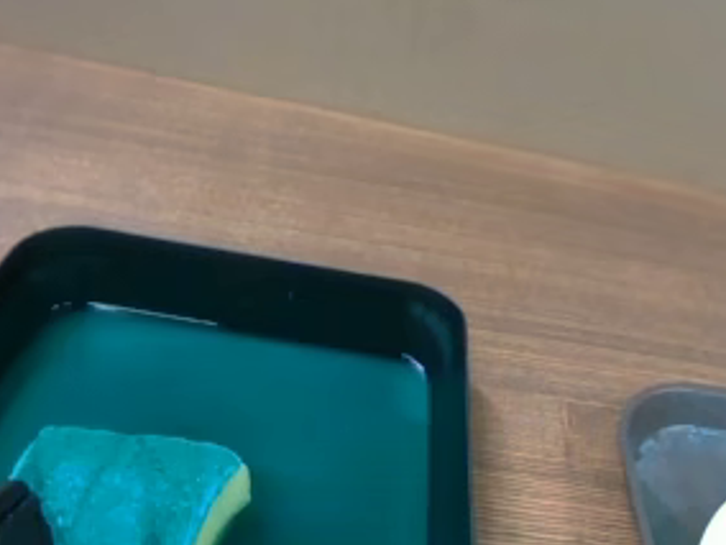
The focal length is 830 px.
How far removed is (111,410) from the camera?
33.3 cm

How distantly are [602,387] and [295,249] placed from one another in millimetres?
175

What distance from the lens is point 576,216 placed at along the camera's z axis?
1.745 feet

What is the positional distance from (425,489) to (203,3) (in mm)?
391

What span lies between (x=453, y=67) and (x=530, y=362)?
0.854 feet

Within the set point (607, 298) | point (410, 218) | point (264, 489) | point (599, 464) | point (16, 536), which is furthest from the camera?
point (410, 218)

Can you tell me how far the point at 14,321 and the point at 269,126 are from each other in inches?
10.33

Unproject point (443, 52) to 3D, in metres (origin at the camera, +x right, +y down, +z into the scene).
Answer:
(0.057, -0.154, 0.573)

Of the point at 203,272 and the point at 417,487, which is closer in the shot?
the point at 417,487

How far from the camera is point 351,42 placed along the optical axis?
57.7 centimetres

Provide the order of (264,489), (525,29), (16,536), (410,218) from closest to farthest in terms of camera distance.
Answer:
1. (16,536)
2. (264,489)
3. (410,218)
4. (525,29)

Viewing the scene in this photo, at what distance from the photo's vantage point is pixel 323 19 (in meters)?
0.570

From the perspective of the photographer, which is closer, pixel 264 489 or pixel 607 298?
pixel 264 489

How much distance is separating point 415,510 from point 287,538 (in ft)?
0.159

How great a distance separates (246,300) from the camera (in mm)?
368

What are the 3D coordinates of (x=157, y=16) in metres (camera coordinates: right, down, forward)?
(-0.140, -0.177, 0.584)

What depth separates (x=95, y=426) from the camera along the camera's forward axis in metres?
0.326

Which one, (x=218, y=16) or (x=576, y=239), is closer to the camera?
(x=576, y=239)

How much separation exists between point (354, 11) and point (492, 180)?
14.9 centimetres

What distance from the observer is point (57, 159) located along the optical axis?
0.489m

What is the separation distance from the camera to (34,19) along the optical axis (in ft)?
1.956

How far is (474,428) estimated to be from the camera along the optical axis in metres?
0.356

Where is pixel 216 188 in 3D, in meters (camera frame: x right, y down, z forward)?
(-0.083, -0.049, 0.492)
